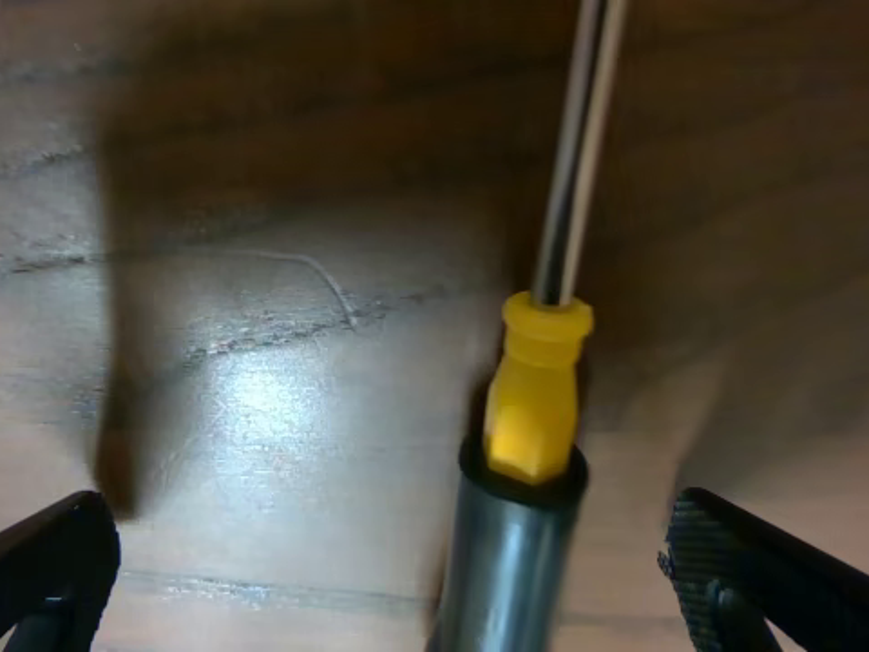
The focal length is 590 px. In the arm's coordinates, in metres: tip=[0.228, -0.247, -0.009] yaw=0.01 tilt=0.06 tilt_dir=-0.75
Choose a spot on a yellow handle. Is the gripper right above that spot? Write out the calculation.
Yellow handle: pixel (533, 401)
Going straight down, the gripper lands at: (377, 516)
Offset right in the picture ≈ 0.018 m
Offset up in the picture ≈ 0.033 m
Picture right, in the arm's axes = (cos(yaw), sin(yaw)) = (cos(0.01), sin(0.01)) = (1.000, 0.010)
Picture up, in the arm's axes = (-sin(yaw), cos(yaw)) = (-0.010, 1.000)
Move = offset right × picture right + offset up × picture up = 0.018 × (1.000, 0.010) + 0.033 × (-0.010, 1.000) = (0.018, 0.033) m
Goal = tip + move = (0.228, -0.247) + (0.018, 0.033) = (0.246, -0.214) m
Distance to move = √(0.018² + 0.033²) = 0.038 m
Lined up (within 0.02 m)? 0.038 ≥ 0.02, so no
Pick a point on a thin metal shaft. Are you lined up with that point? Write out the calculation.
Thin metal shaft: pixel (556, 259)
Going straight down, the gripper lands at: (377, 516)
Offset right in the picture ≈ 0.021 m
Offset up in the picture ≈ 0.048 m
Picture right, in the arm's axes = (cos(yaw), sin(yaw)) = (cos(0.01), sin(0.01)) = (1.000, 0.010)
Picture up, in the arm's axes = (-sin(yaw), cos(yaw)) = (-0.010, 1.000)
Move = offset right × picture right + offset up × picture up = 0.021 × (1.000, 0.010) + 0.048 × (-0.010, 1.000) = (0.021, 0.048) m
Goal = tip + move = (0.228, -0.247) + (0.021, 0.048) = (0.249, -0.199) m
Distance to move = √(0.021² + 0.048²) = 0.052 m
Lined up (within 0.02 m)? 0.052 ≥ 0.02, so no
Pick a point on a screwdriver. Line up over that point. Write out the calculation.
Screwdriver: pixel (520, 459)
Going straight down, the gripper lands at: (377, 516)
Offset right in the picture ≈ 0.017 m
Offset up in the picture ≈ 0.024 m
Picture right, in the arm's axes = (cos(yaw), sin(yaw)) = (cos(0.01), sin(0.01)) = (1.000, 0.010)
Picture up, in the arm's axes = (-sin(yaw), cos(yaw)) = (-0.010, 1.000)
Move = offset right × picture right + offset up × picture up = 0.017 × (1.000, 0.010) + 0.024 × (-0.010, 1.000) = (0.017, 0.024) m
Goal = tip + move = (0.228, -0.247) + (0.017, 0.024) = (0.245, -0.223) m
Distance to move = √(0.017² + 0.024²) = 0.029 m
Lined up before the move (within 0.02 m)? 0.029 ≥ 0.02, so no
